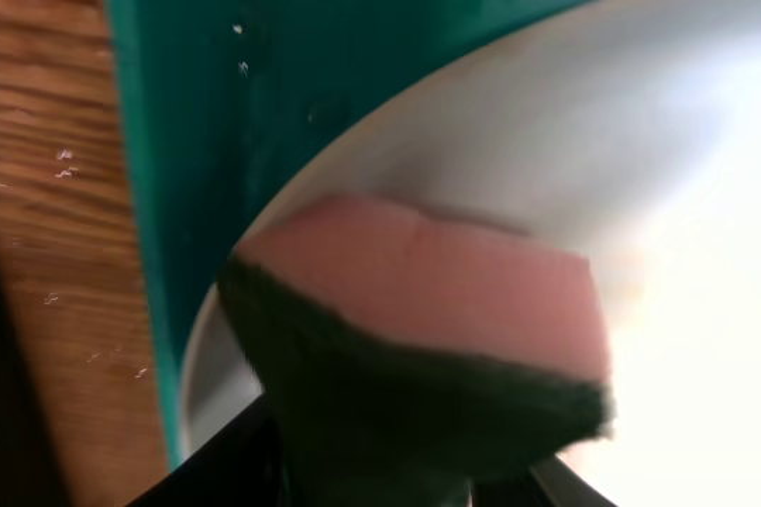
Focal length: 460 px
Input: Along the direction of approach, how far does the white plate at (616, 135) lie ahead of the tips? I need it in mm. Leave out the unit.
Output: 12
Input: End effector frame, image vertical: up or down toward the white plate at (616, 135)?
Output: up
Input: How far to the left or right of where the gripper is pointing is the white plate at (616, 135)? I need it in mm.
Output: right: 44
